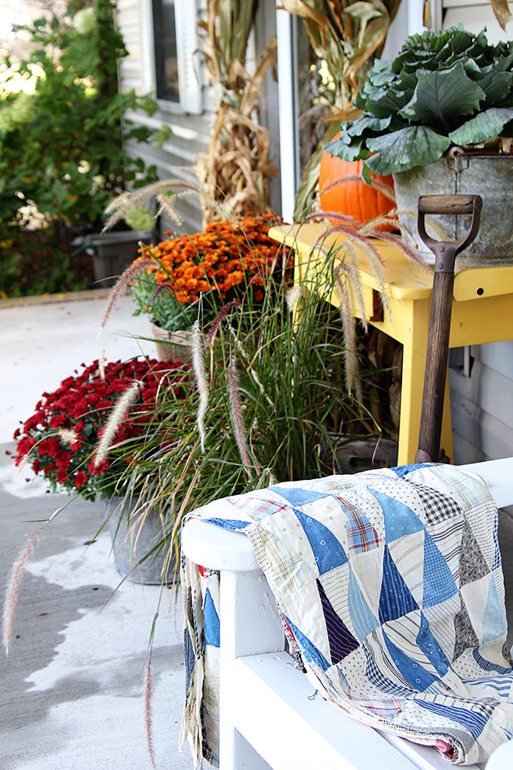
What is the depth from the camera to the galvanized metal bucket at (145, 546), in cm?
198.3
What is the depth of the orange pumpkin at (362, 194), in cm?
205.1
